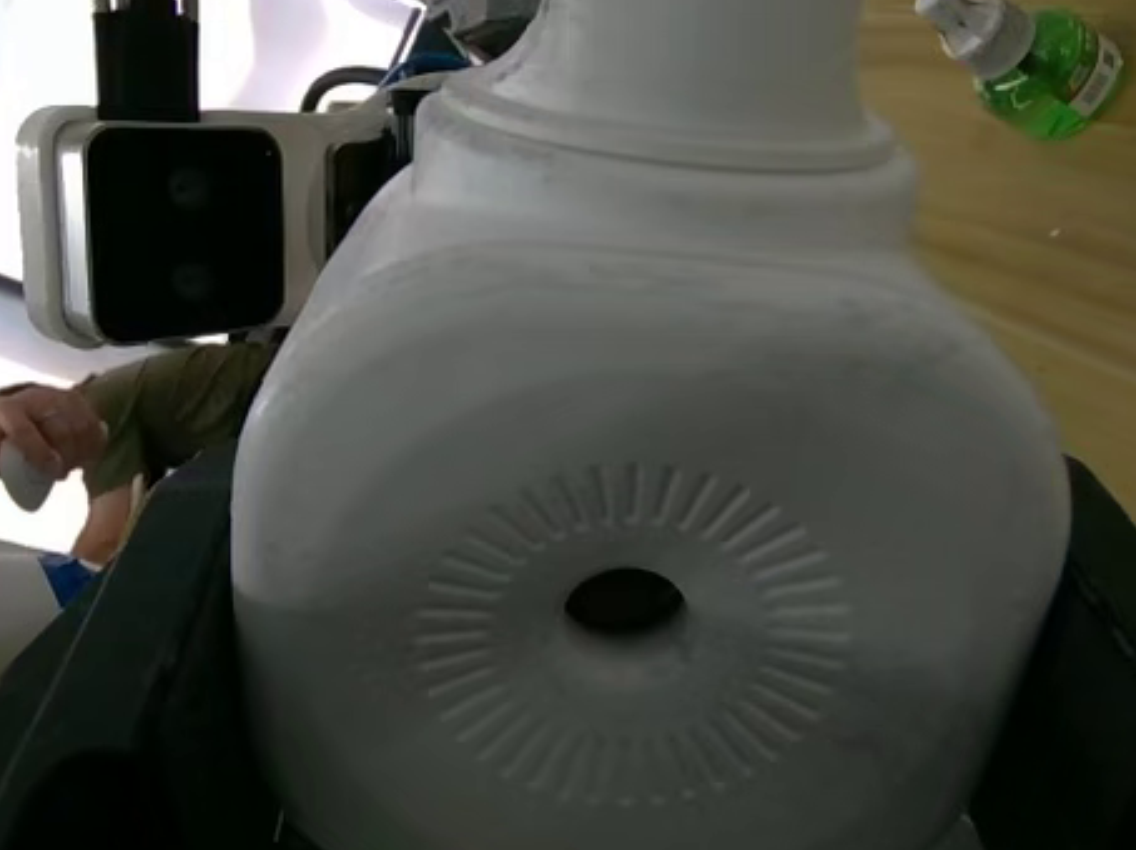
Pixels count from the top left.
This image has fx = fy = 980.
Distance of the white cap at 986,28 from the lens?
Approx. 0.360 meters.
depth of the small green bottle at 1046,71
Approx. 0.367 meters.
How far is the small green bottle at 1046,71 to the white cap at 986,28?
Approx. 0.030 meters.
